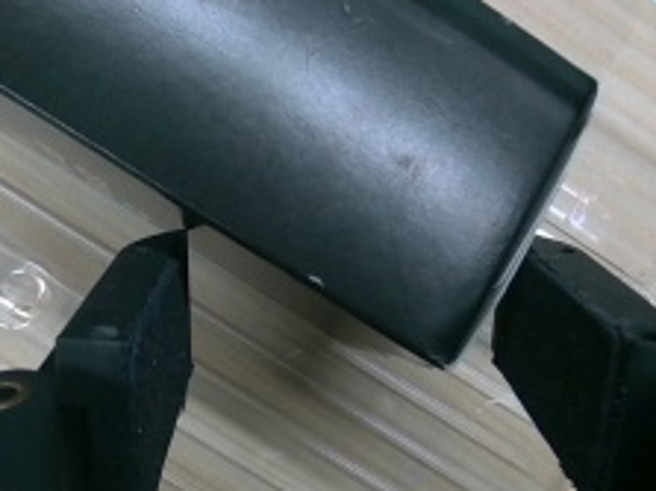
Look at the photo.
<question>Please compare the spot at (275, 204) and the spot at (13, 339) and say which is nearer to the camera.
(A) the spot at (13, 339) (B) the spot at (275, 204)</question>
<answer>B</answer>
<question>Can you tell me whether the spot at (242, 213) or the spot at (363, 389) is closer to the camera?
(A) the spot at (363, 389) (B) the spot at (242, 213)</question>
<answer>B</answer>
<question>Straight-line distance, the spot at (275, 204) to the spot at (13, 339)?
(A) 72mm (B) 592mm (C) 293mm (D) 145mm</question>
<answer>A</answer>
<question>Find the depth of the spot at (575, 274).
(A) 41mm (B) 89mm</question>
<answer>B</answer>
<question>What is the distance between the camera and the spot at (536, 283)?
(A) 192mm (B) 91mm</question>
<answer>B</answer>
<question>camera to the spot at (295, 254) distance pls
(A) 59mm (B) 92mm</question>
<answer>B</answer>
